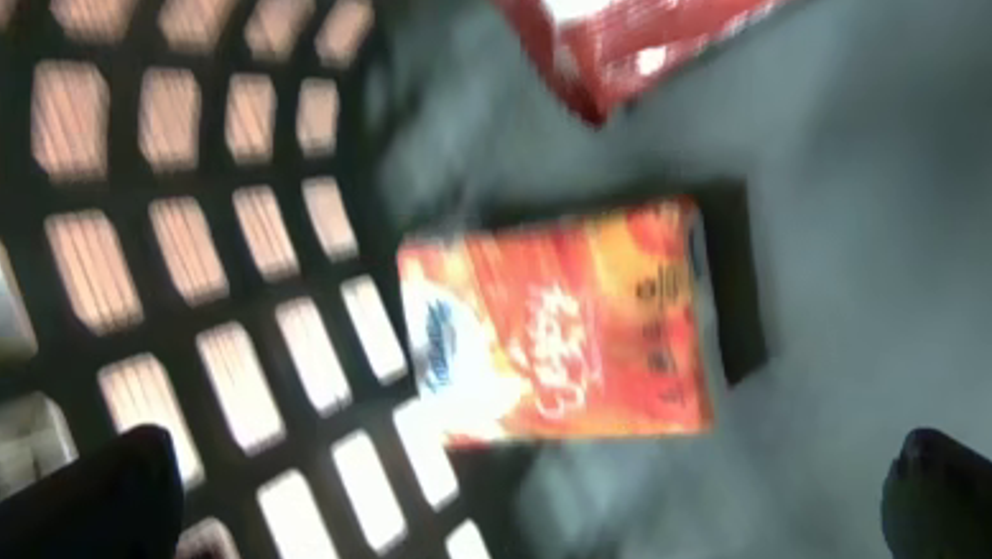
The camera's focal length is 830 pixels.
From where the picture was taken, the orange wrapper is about 7.4 inches away.
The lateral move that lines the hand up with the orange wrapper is 0.3 inches right.
